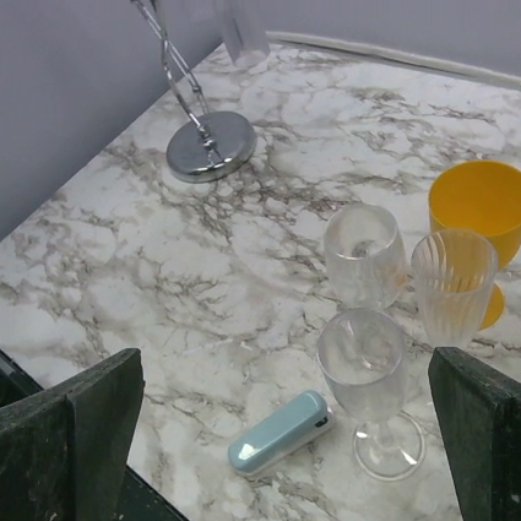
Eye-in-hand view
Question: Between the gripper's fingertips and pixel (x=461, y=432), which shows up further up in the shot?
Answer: the gripper's fingertips

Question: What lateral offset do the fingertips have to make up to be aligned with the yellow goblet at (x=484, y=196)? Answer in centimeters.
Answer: right 16.4 centimeters

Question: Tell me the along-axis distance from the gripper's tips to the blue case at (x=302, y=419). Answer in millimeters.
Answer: 113 millimeters

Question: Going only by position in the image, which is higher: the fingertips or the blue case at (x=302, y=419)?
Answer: the fingertips

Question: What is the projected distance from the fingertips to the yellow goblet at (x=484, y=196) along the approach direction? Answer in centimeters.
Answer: 24.9 centimeters

